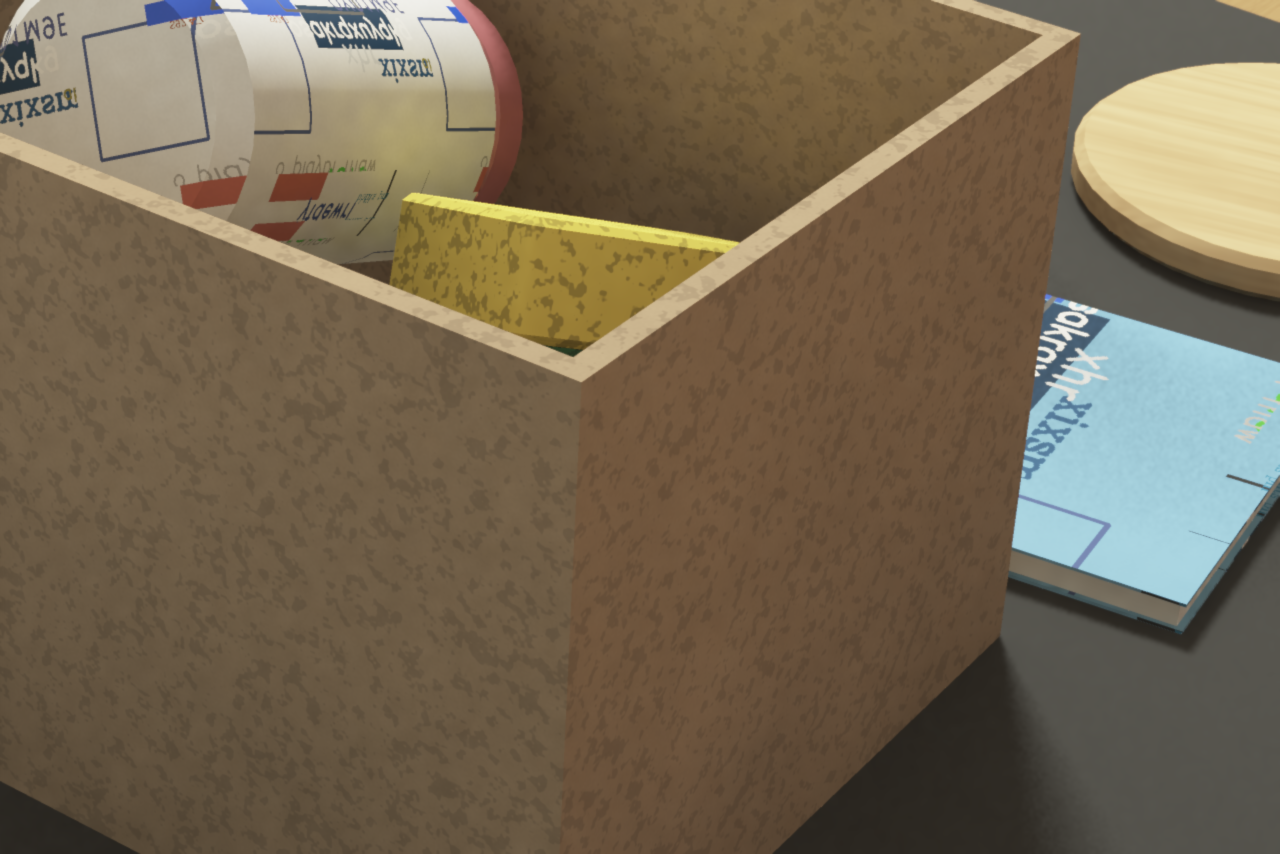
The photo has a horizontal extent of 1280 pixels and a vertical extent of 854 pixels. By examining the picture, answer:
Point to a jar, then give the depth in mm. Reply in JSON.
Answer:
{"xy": [272, 107], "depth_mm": 692}

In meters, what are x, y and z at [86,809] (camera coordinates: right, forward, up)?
(-0.128, 0.733, -0.088)

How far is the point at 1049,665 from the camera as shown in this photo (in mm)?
809

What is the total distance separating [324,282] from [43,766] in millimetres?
179

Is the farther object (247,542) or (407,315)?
(247,542)

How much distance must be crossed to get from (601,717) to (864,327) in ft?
0.351

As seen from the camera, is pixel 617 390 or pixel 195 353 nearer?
pixel 617 390

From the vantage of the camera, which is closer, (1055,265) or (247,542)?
(247,542)

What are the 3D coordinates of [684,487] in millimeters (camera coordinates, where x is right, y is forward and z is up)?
(9, 637, -12)

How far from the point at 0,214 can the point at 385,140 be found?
10.6 cm

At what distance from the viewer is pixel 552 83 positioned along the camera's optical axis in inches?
32.24

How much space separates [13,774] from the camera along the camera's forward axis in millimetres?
744

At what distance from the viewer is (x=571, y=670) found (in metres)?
0.622

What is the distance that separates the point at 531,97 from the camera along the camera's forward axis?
2.707 feet

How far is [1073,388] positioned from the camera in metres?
0.909

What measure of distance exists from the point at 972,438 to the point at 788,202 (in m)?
0.080

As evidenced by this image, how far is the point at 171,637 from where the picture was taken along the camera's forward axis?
0.688m

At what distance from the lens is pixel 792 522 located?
2.253 ft
